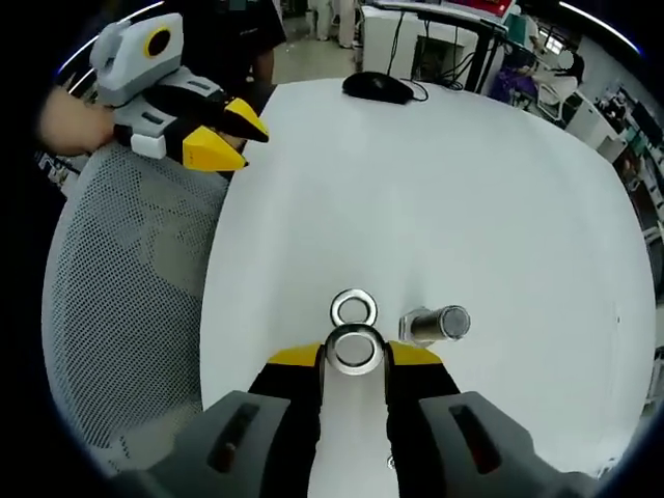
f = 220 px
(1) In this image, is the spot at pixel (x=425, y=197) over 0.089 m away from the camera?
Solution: yep
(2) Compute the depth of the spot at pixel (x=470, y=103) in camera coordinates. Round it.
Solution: I'd estimate 29 cm.
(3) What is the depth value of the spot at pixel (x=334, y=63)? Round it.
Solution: I'd estimate 201 cm.
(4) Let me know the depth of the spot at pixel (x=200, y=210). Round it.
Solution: Its depth is about 20 cm.
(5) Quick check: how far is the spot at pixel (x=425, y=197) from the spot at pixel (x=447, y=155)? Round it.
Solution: Best guess: 8 cm.
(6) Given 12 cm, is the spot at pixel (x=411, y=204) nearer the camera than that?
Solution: nope
